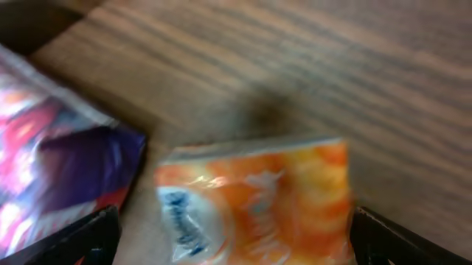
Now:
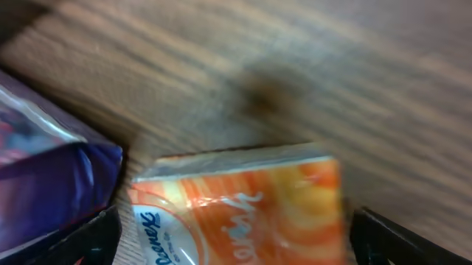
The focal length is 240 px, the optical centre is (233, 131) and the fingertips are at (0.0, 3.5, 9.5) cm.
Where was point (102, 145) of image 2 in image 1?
[127, 131]
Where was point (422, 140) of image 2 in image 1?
[419, 127]
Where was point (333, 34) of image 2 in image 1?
[335, 35]
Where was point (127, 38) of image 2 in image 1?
[148, 38]
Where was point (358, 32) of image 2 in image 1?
[358, 30]
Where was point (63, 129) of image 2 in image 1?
[95, 115]
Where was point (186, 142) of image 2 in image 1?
[201, 133]
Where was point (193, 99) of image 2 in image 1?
[207, 93]
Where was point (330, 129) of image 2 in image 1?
[334, 118]
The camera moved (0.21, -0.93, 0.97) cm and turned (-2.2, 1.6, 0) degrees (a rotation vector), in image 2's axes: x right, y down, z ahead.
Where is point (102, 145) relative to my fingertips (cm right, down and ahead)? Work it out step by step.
In image 1: (127, 131)
Lens distortion: small
With the camera's turn undone = (127, 131) rotated by (2.2, -1.6, 0) degrees = (119, 122)
Disparity in y = 122 - 145 = -23 px
Pixels from centre = 122 - 131 = -9 px
Depth = (focal length × move down - pixels from centre × move ahead) / disparity = (240 × (-0.93) - (-9) × 0.97) / (-23) = (-223.2 - (-8.73)) / (-23) = -214.47 / (-23) = 9.3 cm
Right of the camera = (x - centre x) × depth / focal length = (102 - 233) × 9.3 / 240 = -5.1 cm
Down from the camera = (y - centre y) × depth / focal length = (145 - 131) × 9.3 / 240 = 0.5 cm
Offset = (right, down, depth) - fingertips = (-5.1, 0.5, 9.3) - (0.0, 3.5, 9.5) = (-5.1, -3.0, -0.2) cm
Would closing now pinch that exact spot? no
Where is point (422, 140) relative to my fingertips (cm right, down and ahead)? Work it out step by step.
In image 1: (419, 127)
Lens distortion: small
With the camera's turn undone = (419, 127) rotated by (2.2, -1.6, 0) degrees = (409, 118)
Disparity in y = 118 - 140 = -22 px
Pixels from centre = 118 - 131 = -13 px
Depth = (focal length × move down - pixels from centre × move ahead) / disparity = (240 × (-0.93) - (-13) × 0.97) / (-22) = (-223.2 - (-12.61)) / (-22) = -210.59 / (-22) = 9.6 cm
Right of the camera = (x - centre x) × depth / focal length = (422 - 233) × 9.6 / 240 = 7.6 cm
Down from the camera = (y - centre y) × depth / focal length = (140 - 131) × 9.6 / 240 = 0.4 cm
Offset = (right, down, depth) - fingertips = (7.6, 0.4, 9.6) - (0.0, 3.5, 9.5) = (7.6, -3.1, 0.1) cm
Would closing now pinch that exact spot? no
